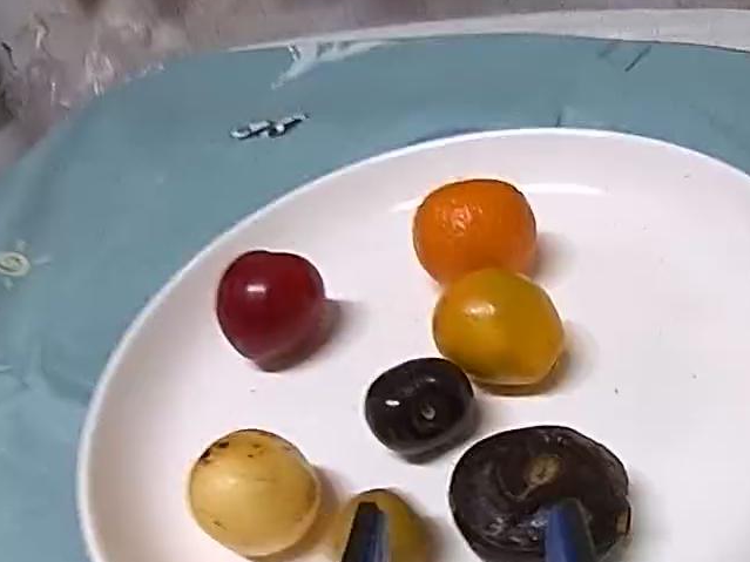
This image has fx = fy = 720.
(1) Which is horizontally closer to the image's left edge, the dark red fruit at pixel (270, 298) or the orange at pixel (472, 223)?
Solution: the dark red fruit
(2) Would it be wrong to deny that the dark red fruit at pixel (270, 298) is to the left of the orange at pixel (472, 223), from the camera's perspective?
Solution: yes
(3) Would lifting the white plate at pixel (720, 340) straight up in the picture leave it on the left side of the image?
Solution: no
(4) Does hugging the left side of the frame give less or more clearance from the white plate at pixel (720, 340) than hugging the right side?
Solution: more
